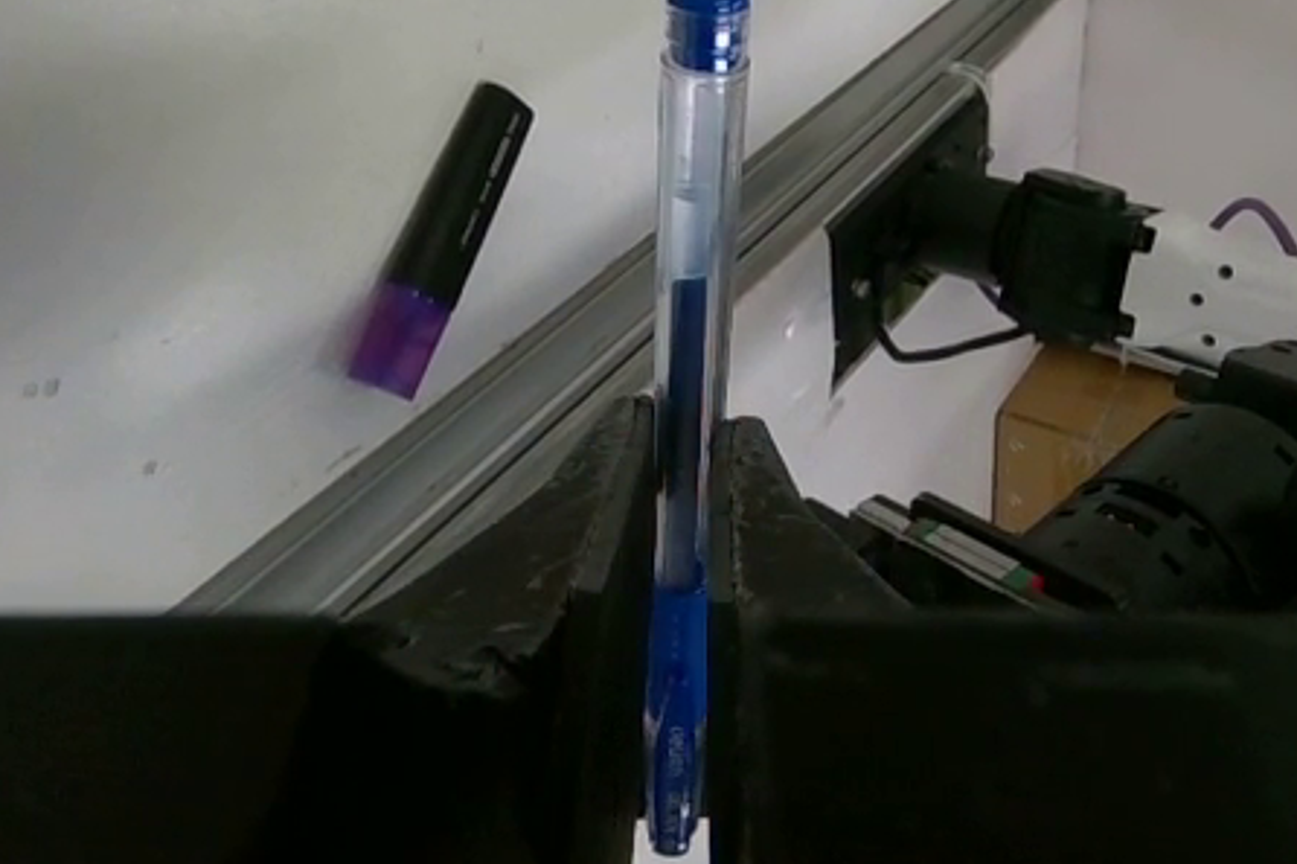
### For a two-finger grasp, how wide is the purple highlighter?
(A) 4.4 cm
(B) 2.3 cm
B

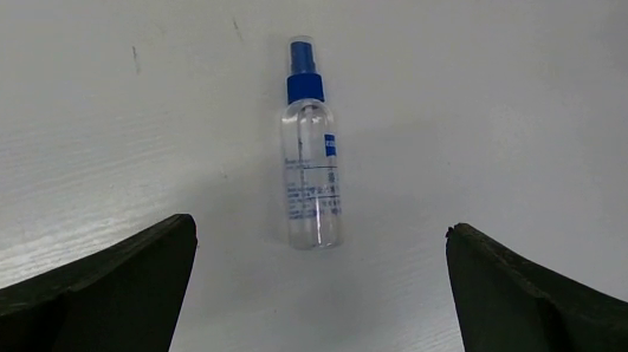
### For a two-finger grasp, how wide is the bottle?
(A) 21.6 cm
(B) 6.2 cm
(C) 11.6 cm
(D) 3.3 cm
D

